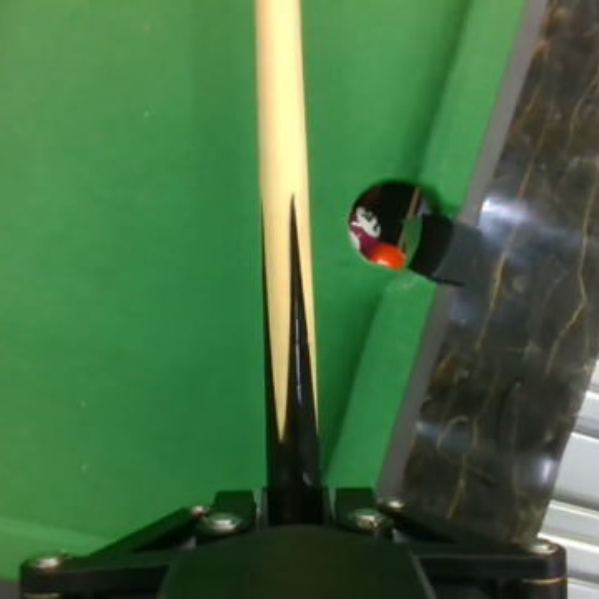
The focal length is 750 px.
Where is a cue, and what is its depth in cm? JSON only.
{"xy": [293, 490], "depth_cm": 15.9}
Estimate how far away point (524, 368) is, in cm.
37.6
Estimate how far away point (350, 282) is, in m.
0.30
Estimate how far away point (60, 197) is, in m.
0.27
